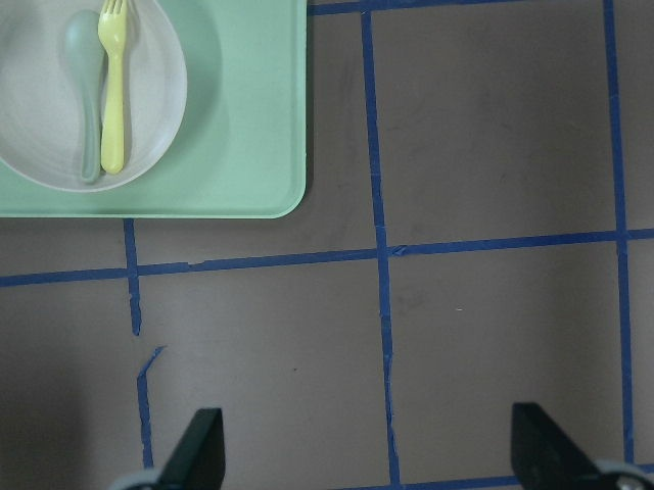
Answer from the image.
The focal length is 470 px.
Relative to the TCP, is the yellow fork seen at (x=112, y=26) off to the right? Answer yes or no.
no

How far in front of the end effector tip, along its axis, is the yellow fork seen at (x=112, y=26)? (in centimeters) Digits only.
29.7

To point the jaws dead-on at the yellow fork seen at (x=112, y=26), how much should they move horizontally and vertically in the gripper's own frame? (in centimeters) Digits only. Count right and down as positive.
(-21.3, -23.1)

